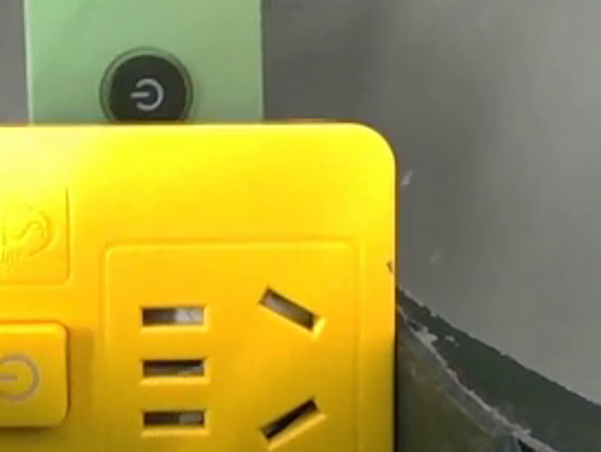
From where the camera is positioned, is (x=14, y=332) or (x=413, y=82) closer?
(x=14, y=332)

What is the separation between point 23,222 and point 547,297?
0.152 meters

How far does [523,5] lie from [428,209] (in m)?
0.056

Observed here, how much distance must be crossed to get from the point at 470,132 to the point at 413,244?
0.032 meters

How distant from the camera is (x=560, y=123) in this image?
0.218 meters

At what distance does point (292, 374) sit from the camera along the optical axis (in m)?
0.105

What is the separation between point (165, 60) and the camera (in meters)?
0.166

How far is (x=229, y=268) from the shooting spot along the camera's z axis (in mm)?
104

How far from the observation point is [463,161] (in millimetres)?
224

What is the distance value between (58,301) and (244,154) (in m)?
0.029

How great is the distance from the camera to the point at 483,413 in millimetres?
87

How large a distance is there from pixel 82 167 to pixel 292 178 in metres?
0.025

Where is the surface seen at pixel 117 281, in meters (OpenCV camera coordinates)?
(-0.022, 0.007, 0.102)

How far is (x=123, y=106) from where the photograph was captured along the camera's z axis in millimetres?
162

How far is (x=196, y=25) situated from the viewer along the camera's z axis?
16.9 centimetres

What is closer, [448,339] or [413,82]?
[448,339]

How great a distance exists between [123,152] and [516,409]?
2.02 inches

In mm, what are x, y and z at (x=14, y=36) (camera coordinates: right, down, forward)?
(-91, -60, 260)

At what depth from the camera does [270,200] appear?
104 millimetres

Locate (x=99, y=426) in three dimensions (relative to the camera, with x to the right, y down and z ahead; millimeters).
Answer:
(-24, 24, 103)
